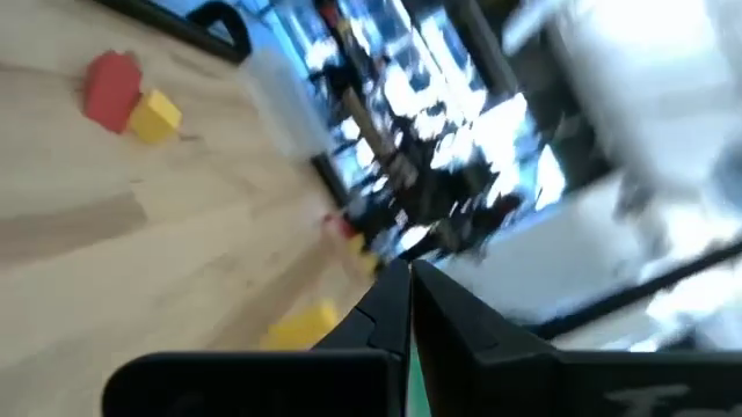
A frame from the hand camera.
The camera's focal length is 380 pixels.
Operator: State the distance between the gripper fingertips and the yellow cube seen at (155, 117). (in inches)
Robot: 11.8 inches
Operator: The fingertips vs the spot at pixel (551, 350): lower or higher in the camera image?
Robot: Higher
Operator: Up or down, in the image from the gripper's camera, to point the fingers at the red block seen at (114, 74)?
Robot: Up
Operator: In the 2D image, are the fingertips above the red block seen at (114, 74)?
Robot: No
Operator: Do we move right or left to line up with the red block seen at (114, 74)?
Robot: Left
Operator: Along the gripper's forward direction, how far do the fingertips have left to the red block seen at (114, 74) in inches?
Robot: 8.7 inches
